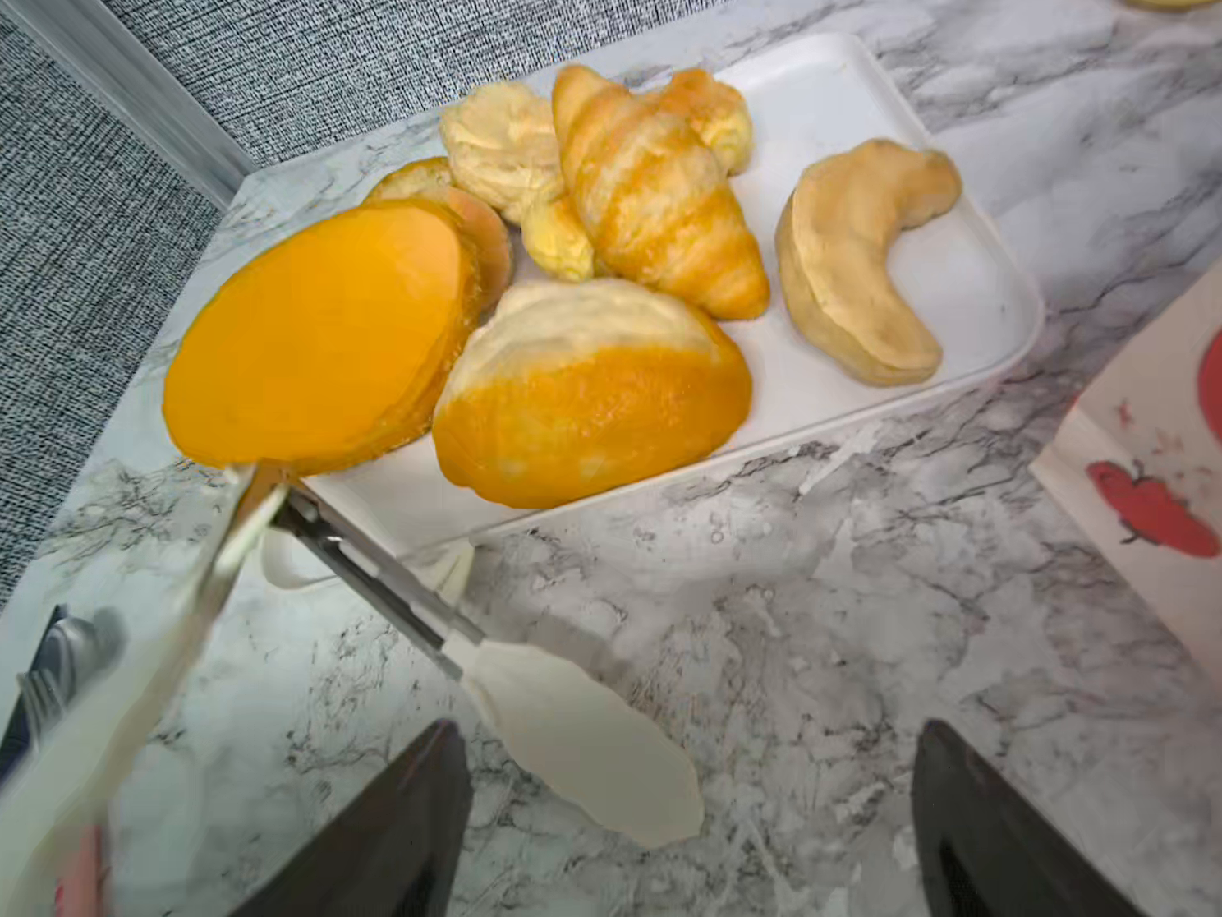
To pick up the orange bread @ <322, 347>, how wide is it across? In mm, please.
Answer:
About 112 mm.
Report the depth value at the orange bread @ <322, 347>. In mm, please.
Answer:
About 253 mm.
